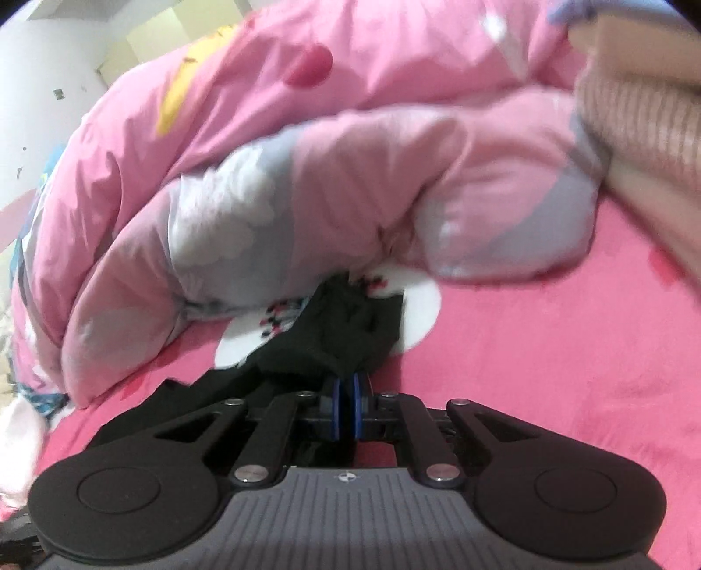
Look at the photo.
From the camera's point of view, which is nearer: the spot at pixel (518, 436) or the spot at pixel (142, 81)?

The spot at pixel (518, 436) is the nearer one.

What is the distance between the camera and the spot at pixel (479, 394)?

It's 18.0 centimeters away.

The spot at pixel (257, 32) — depth?

The depth is 21.8 centimeters.

